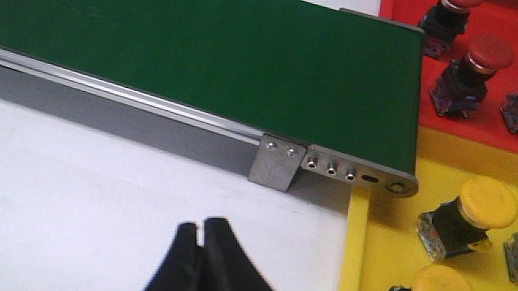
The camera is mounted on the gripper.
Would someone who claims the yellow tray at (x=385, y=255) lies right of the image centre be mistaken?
no
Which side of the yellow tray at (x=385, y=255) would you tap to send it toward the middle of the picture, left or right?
right
